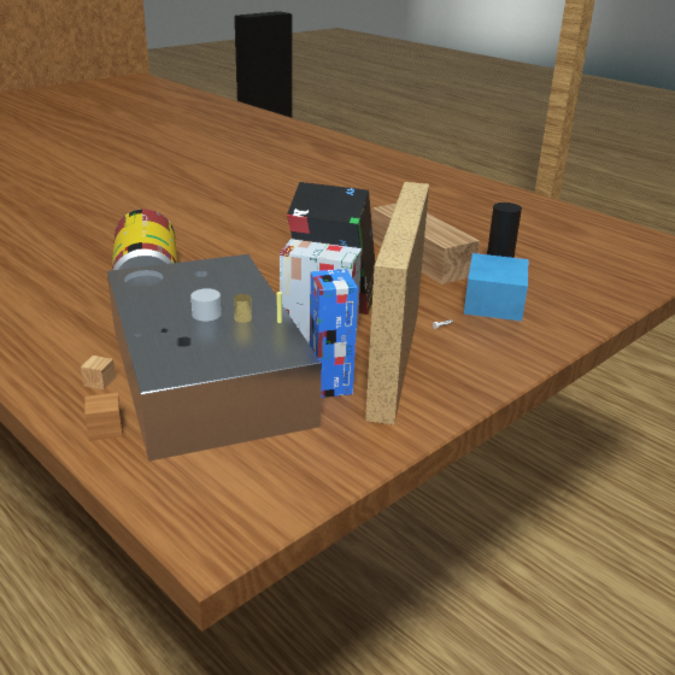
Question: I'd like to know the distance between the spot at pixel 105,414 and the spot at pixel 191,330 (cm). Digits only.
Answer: 9.5

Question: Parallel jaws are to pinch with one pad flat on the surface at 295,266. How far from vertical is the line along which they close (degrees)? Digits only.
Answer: 90

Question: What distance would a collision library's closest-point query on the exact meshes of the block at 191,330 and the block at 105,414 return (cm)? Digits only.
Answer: 1.2

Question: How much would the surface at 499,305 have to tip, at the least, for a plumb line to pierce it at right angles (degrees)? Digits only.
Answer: 90

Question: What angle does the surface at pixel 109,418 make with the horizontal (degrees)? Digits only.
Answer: 90

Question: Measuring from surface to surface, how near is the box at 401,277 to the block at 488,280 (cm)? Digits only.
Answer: 4.9

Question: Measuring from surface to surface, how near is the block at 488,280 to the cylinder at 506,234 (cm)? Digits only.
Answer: 2.8

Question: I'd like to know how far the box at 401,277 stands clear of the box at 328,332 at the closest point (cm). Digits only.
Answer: 1.7

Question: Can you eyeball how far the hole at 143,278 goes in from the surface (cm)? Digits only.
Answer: 0.6

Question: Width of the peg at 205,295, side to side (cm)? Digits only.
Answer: 2.4

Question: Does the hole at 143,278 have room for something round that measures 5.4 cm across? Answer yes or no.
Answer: No.

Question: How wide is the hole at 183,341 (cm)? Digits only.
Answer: 1.6

